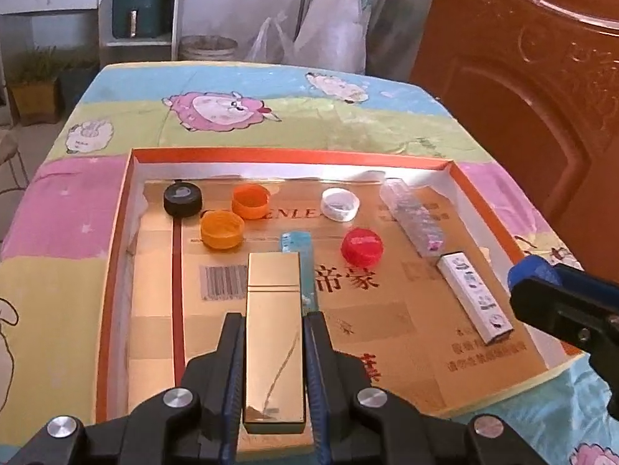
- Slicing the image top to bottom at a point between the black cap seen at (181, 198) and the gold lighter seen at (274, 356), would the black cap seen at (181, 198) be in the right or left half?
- left
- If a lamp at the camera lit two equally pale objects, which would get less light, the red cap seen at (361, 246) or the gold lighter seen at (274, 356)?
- the red cap
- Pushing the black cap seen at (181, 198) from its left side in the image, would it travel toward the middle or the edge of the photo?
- the middle
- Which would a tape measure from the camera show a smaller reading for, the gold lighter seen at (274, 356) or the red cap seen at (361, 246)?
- the gold lighter
